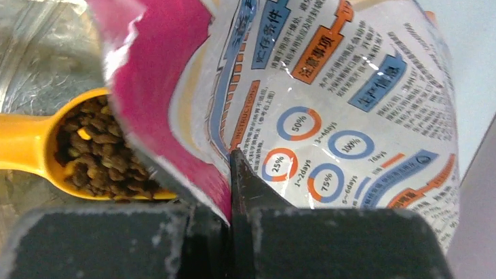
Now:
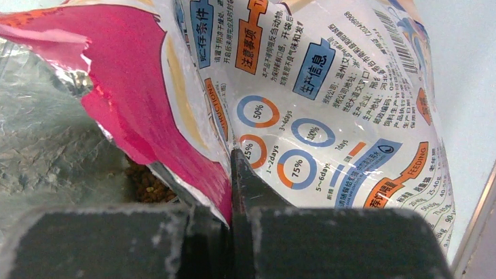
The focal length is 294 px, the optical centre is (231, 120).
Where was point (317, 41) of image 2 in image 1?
[393, 53]
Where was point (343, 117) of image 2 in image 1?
[392, 129]
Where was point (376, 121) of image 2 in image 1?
[423, 133]
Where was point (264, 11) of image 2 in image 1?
[350, 19]
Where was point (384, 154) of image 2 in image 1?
[419, 165]
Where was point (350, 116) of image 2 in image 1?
[400, 128]
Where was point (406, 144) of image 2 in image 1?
[441, 155]
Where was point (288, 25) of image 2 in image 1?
[370, 35]
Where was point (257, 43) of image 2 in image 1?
[330, 51]
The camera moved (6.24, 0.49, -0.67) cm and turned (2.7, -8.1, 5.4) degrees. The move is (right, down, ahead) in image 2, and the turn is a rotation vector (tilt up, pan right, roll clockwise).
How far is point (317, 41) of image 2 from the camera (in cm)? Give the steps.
Same point in image 1: (393, 53)
Lens distortion: small
Corrected for the turn = (393, 53) rotated by (-2.7, 8.1, -5.4) degrees = (443, 44)
Shift in x = 443 - 317 = 126 px
Pixels from centre = 443 - 231 = 212 px
Depth = (focal length * move right - pixels from centre * move ahead) / shift = (294 * 6.24 - 212 * (-0.67)) / 126 = (1834.56 - (-142.04)) / 126 = 1976.6 / 126 = 15.7 cm
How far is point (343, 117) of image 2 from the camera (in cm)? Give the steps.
Same point in image 1: (392, 129)
Lens distortion: small
Corrected for the turn = (392, 129) rotated by (-2.7, 8.1, -5.4) degrees = (452, 126)
Shift in x = 452 - 343 = 109 px
Pixels from centre = 452 - 231 = 221 px
Depth = (focal length * move right - pixels from centre * move ahead) / shift = (294 * 6.24 - 221 * (-0.67)) / 109 = (1834.56 - (-148.07)) / 109 = 1982.63 / 109 = 18.2 cm
